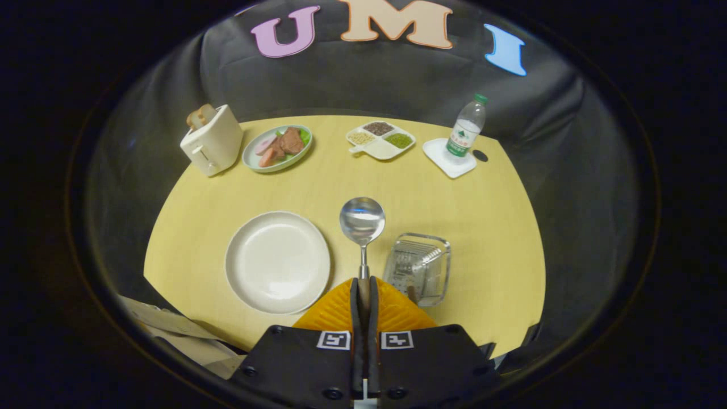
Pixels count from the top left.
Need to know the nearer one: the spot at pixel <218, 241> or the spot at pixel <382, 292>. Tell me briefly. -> The spot at pixel <382, 292> is nearer.
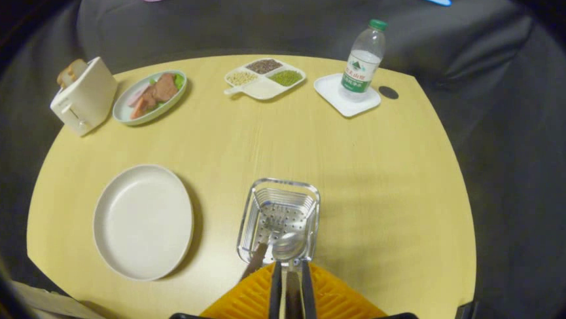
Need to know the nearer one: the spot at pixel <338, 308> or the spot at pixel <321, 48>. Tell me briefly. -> The spot at pixel <338, 308> is nearer.
